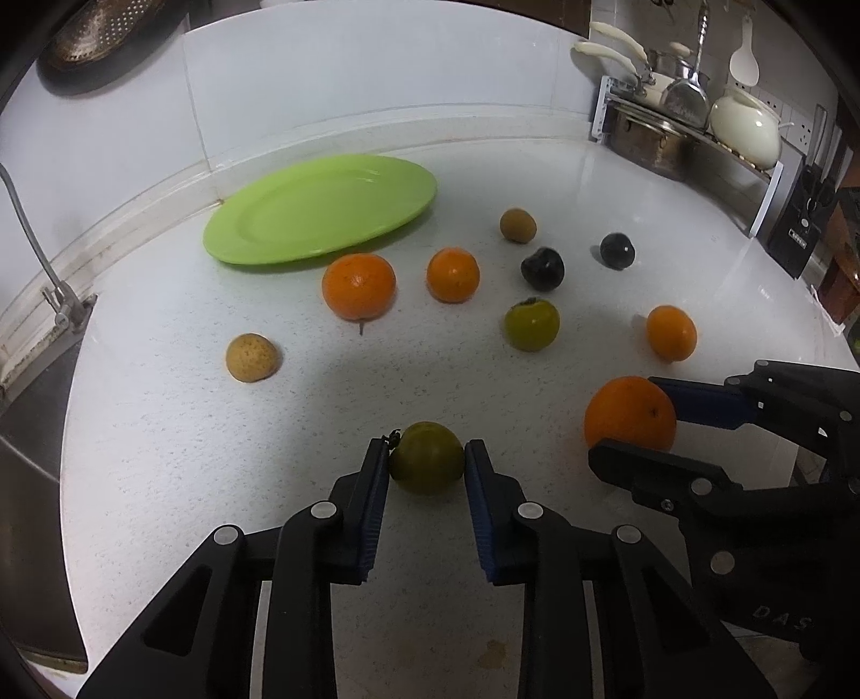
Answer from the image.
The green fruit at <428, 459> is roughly 0.025 m across.
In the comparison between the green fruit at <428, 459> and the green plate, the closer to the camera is the green fruit.
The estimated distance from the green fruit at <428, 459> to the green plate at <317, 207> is 0.260 m.
